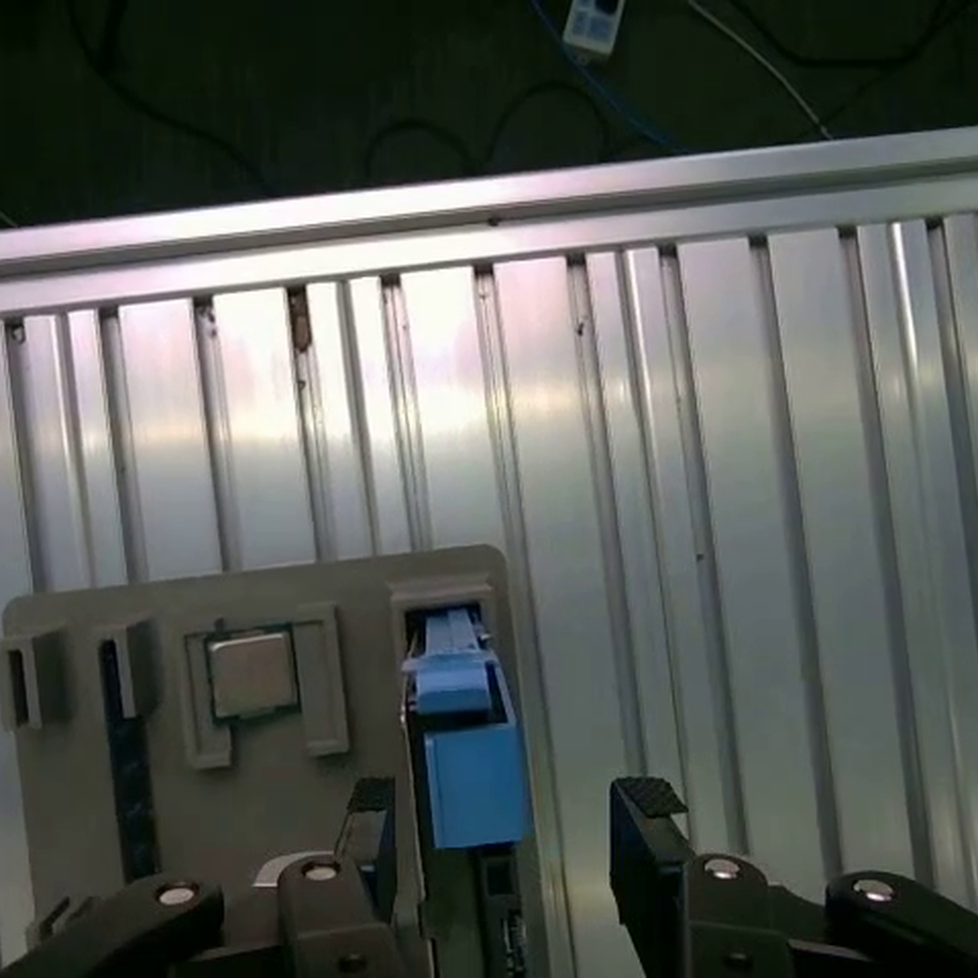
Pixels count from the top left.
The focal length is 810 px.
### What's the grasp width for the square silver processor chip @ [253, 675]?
Close to 32 millimetres.

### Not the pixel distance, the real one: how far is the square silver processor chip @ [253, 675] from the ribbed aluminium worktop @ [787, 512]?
234 millimetres or so.

